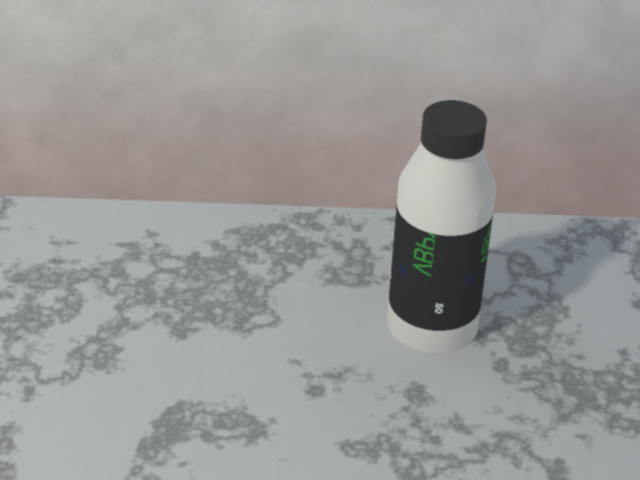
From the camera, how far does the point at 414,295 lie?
2.602 ft

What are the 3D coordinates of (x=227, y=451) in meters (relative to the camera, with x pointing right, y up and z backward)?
(-0.043, -0.099, -0.753)

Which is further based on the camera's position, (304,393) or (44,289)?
(44,289)

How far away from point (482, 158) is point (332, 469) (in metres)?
0.162

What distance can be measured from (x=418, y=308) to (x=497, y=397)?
5.8cm

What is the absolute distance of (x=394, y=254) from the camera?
0.796m

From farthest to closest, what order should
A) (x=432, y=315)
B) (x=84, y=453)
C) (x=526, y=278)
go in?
(x=526, y=278), (x=432, y=315), (x=84, y=453)

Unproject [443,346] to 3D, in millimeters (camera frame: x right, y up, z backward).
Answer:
(62, -53, -810)

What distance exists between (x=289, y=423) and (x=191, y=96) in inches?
10.18

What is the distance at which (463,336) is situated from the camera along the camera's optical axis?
811mm

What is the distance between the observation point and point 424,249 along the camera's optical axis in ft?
2.537

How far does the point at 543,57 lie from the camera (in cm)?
93.3

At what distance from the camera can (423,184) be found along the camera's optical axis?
0.758 metres

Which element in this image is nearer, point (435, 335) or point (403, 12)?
point (435, 335)

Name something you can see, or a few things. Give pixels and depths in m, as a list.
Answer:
- bottle (442, 232): 0.764 m

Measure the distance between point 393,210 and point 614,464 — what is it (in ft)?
0.703

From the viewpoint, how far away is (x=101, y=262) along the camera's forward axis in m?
0.858

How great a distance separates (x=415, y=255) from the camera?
779mm
